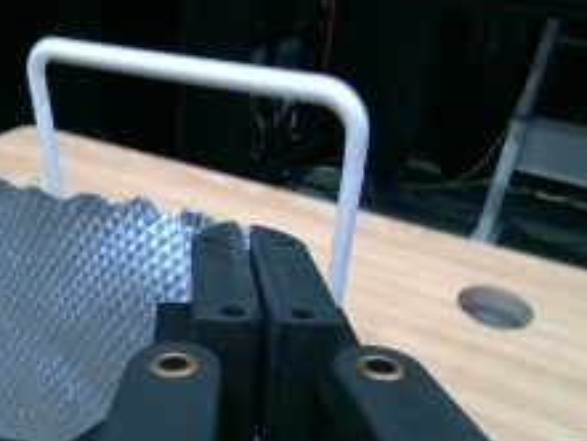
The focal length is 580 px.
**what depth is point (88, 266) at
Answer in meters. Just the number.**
0.123

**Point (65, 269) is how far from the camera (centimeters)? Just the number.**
12.7

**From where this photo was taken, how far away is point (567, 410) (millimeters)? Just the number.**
350

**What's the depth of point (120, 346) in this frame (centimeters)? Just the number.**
12.2

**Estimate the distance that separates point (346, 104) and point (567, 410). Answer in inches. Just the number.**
9.7

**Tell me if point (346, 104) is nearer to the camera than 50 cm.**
Yes.

